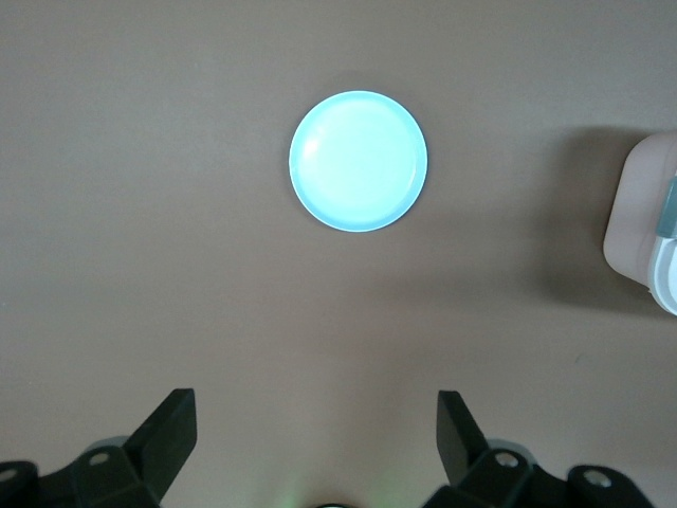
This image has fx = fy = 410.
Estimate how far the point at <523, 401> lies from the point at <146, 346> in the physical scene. 59.2cm.
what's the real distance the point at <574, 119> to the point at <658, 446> 53.6cm.
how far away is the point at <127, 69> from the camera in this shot 54.5cm.
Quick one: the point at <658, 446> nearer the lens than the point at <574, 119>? No.
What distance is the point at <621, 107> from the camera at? 54.8cm.
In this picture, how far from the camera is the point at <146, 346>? 62.8cm.
